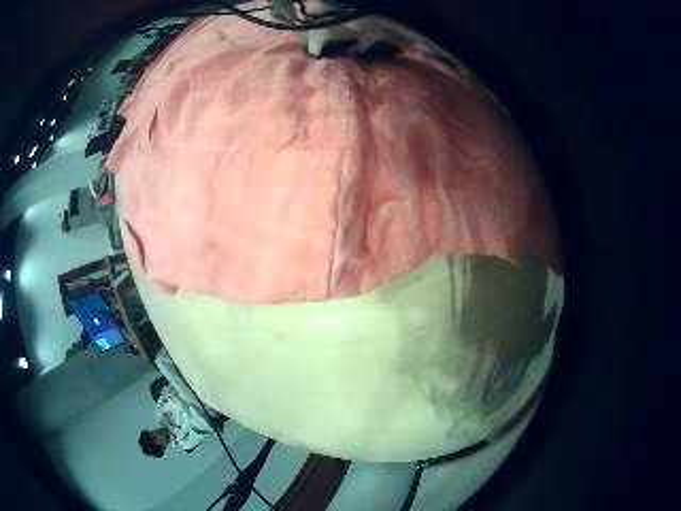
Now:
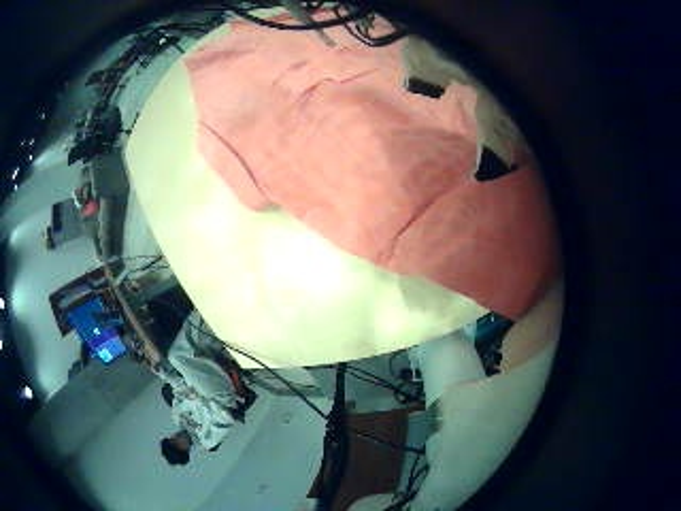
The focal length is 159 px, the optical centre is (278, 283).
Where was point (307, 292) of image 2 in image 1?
[222, 379]
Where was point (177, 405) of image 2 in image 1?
[161, 404]
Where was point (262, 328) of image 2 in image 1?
[202, 383]
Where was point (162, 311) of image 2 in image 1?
hidden
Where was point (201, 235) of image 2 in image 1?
[148, 285]
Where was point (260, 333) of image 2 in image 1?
[201, 385]
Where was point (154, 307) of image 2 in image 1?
hidden
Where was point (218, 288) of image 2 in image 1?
[167, 335]
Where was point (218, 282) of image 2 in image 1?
[165, 330]
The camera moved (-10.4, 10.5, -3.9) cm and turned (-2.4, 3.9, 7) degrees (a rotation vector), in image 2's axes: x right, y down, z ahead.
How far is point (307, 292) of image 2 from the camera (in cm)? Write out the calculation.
Same point in image 1: (222, 379)
Lens distortion: too large to triangulate
Depth: about 20.8 cm
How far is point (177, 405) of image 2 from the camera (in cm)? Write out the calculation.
Same point in image 1: (161, 404)
Lens distortion: too large to triangulate
Depth: about 96.7 cm
